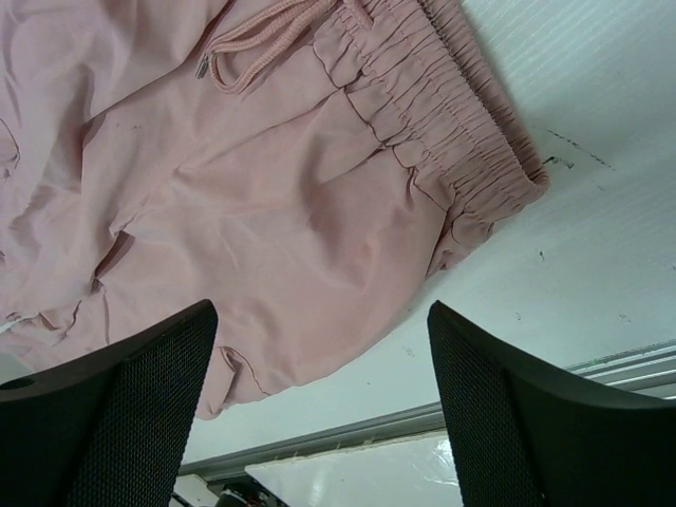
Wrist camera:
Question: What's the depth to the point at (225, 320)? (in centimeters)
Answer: Estimated at 37.7 centimeters.

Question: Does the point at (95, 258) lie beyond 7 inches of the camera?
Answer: yes

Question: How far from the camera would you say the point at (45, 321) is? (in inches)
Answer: About 23.1 inches from the camera.

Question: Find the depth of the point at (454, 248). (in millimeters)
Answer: Depth: 209 millimeters.

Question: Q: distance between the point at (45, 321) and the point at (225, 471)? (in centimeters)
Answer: That's roughly 36.7 centimeters.

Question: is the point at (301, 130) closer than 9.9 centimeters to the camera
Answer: no

